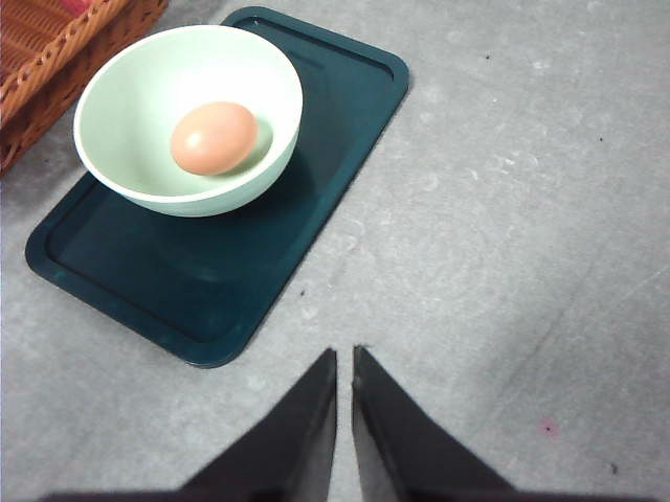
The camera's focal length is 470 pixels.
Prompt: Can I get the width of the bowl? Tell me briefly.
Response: I'd put it at 12.8 centimetres.

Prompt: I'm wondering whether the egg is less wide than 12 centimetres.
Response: Yes.

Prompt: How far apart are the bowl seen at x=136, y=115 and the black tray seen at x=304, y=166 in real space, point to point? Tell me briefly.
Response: Around 11.4 centimetres.

